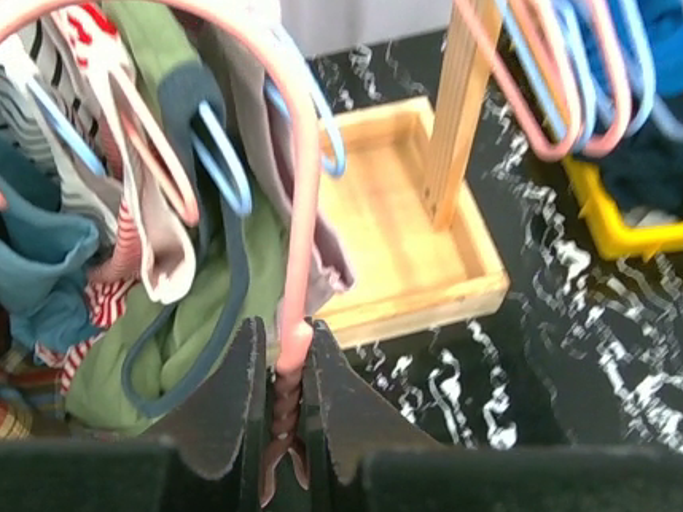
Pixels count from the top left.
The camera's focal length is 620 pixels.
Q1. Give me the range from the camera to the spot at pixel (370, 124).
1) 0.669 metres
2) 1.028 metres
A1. 1

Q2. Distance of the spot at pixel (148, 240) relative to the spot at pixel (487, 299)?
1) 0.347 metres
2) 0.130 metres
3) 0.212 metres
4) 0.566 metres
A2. 1

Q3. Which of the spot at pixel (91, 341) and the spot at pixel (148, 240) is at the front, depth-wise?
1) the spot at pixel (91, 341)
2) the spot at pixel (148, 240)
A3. 2

